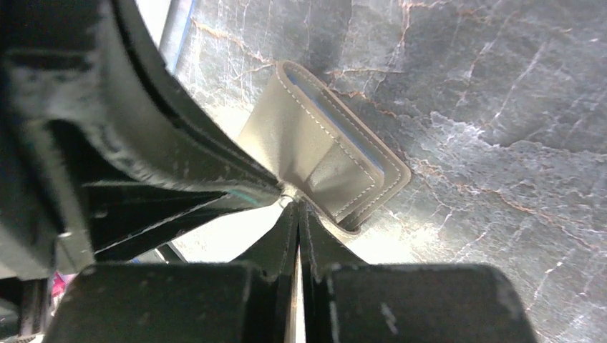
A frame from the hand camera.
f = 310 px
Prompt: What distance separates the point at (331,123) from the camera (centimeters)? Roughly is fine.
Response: Approximately 14 centimeters.

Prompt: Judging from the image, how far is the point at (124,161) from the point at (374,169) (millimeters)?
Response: The distance is about 105 millimeters.

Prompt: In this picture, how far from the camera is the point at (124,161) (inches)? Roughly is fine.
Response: Its depth is about 2 inches.

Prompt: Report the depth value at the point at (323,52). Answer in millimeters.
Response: I'd estimate 142 millimeters.

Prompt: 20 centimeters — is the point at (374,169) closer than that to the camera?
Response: yes

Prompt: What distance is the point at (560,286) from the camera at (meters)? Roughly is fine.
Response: I'd say 0.12 meters.

